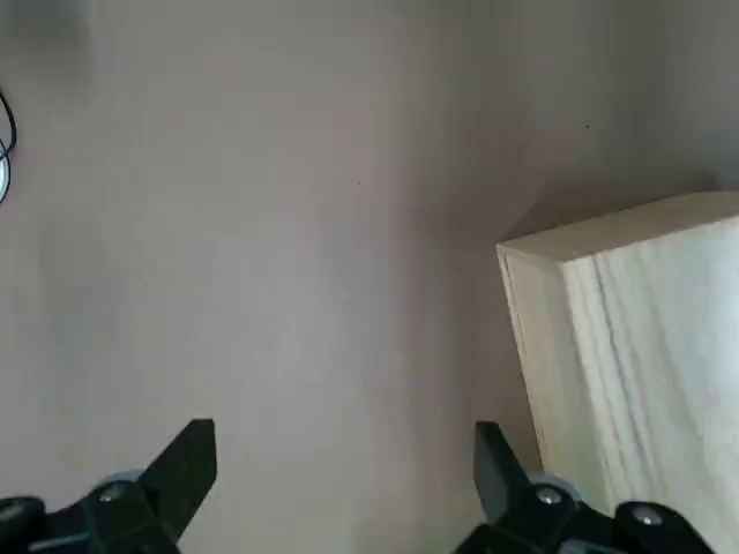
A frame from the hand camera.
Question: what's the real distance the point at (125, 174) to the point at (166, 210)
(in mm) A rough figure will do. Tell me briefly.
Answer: 69 millimetres or so.

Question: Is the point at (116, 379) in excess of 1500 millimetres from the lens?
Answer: no

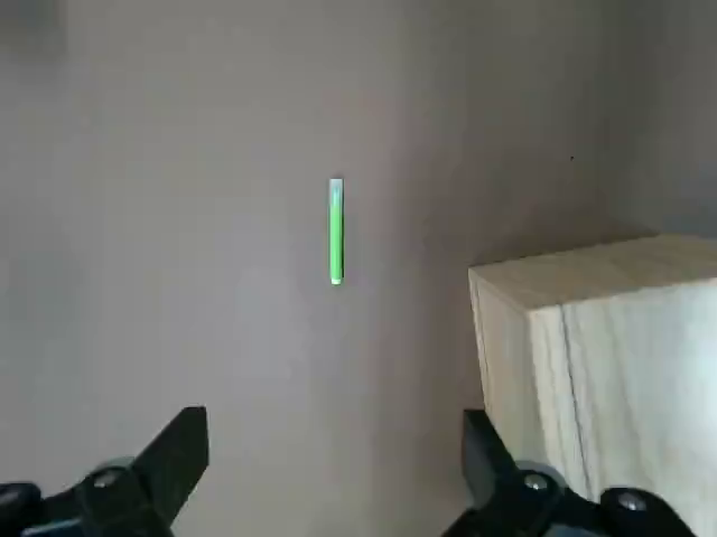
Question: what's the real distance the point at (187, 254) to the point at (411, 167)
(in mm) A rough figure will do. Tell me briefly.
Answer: 309 millimetres or so.

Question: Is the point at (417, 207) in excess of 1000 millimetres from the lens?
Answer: no

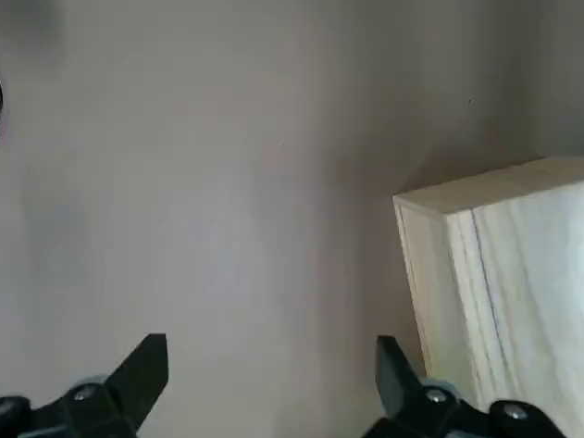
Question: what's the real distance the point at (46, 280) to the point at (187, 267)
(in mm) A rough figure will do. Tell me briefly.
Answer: 244 millimetres or so.

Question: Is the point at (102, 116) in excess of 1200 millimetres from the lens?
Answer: no

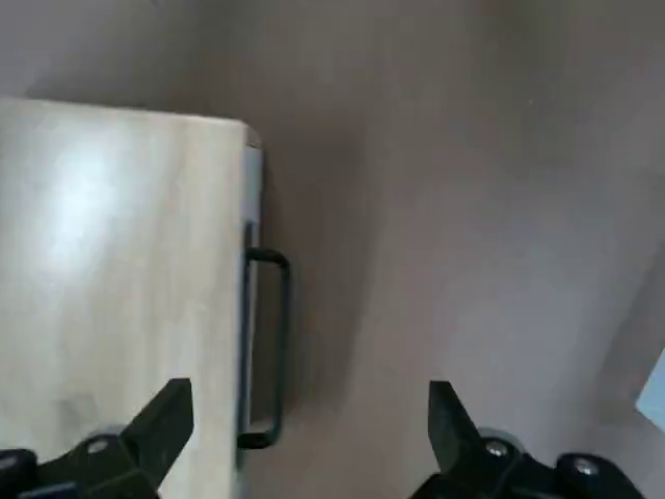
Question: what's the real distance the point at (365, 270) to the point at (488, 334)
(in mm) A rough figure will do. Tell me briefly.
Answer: 178 millimetres or so.

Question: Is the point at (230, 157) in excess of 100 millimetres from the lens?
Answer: yes

